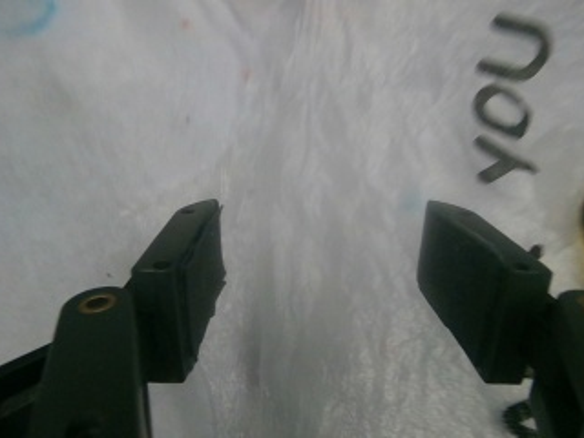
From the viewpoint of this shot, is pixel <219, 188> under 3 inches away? Nope.
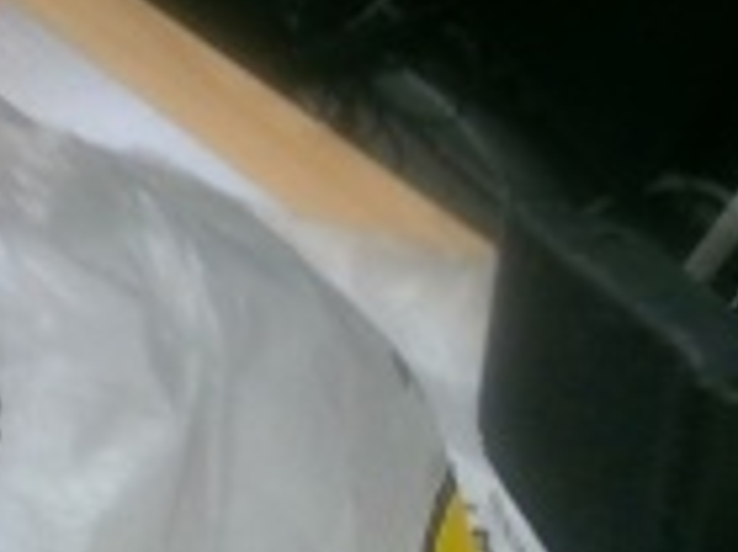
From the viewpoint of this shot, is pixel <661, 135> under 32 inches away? Nope.
